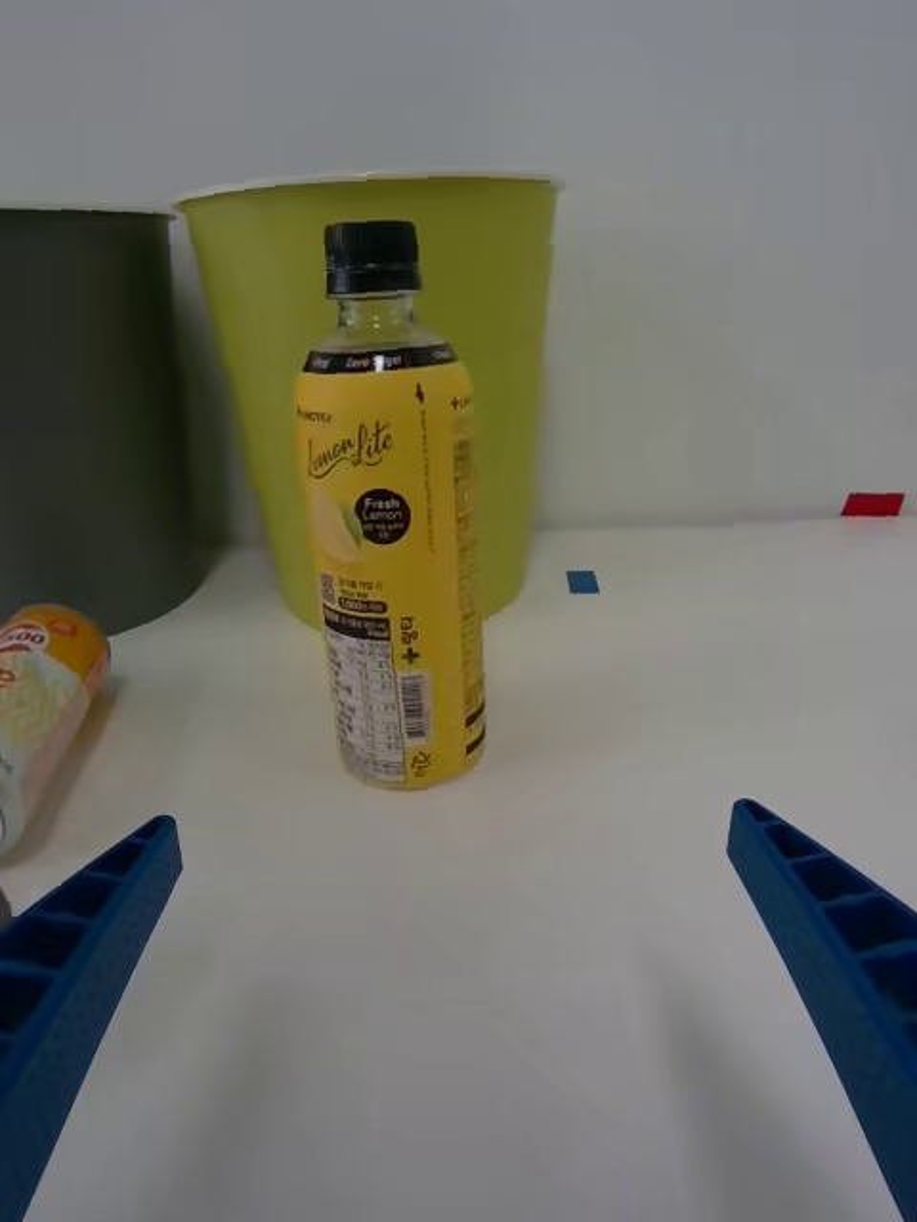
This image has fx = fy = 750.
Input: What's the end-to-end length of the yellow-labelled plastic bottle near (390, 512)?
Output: 20.2 centimeters.
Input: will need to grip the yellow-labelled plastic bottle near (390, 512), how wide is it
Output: 5.9 centimeters.
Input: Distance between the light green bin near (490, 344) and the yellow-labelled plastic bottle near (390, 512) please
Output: 16.0 centimeters.
